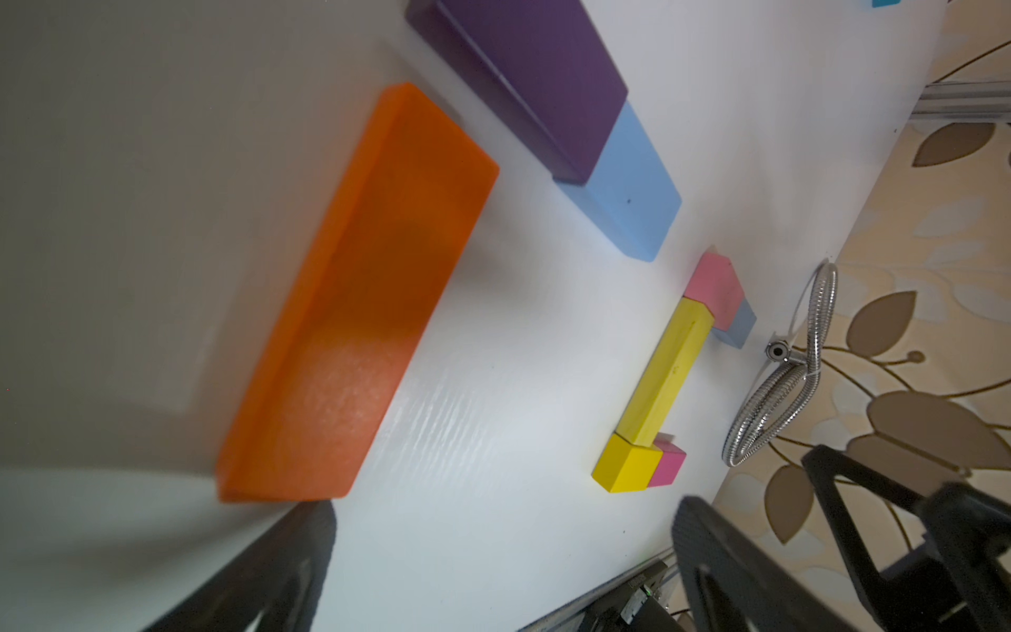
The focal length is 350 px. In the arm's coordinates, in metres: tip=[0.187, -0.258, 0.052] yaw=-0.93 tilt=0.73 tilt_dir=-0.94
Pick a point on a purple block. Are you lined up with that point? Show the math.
Purple block: pixel (525, 70)
Spot straight below the gripper: (430, 431)
Error right in the image: about 0.027 m
Error up in the image: about 0.098 m
Image right, in the arm's axes = (cos(yaw), sin(yaw)) = (cos(-0.93), sin(-0.93)) = (0.598, -0.802)
Image up, in the arm's axes = (-sin(yaw), cos(yaw)) = (0.802, 0.598)
Move = error right * image right + error up * image up = 0.027 * (0.598, -0.802) + 0.098 * (0.802, 0.598) = (0.095, 0.037) m
Target = tip + move = (0.187, -0.258) + (0.095, 0.037) = (0.282, -0.221) m
Length of the move = sqrt(0.095^2 + 0.037^2) = 0.102 m
Lined up (within 0.02 m)? 0.102 >= 0.02, so no
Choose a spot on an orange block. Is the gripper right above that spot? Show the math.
Orange block: pixel (355, 296)
Spot straight below the gripper: (430, 431)
Error right in the image: about -0.019 m
Error up in the image: about 0.057 m
Image right, in the arm's axes = (cos(yaw), sin(yaw)) = (cos(-0.93), sin(-0.93)) = (0.598, -0.802)
Image up, in the arm's axes = (-sin(yaw), cos(yaw)) = (0.802, 0.598)
Move = error right * image right + error up * image up = -0.019 * (0.598, -0.802) + 0.057 * (0.802, 0.598) = (0.034, 0.049) m
Target = tip + move = (0.187, -0.258) + (0.034, 0.049) = (0.221, -0.209) m
Length of the move = sqrt(0.034^2 + 0.049^2) = 0.060 m
Lined up (within 0.02 m)? 0.060 >= 0.02, so no
